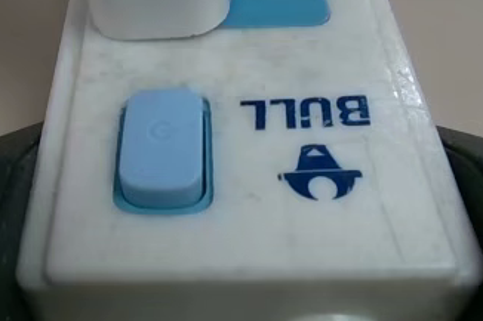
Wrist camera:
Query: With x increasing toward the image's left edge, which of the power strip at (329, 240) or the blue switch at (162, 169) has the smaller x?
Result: the power strip
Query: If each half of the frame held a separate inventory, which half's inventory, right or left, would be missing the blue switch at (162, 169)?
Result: right
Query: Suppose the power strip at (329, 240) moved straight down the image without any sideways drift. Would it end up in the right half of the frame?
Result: yes
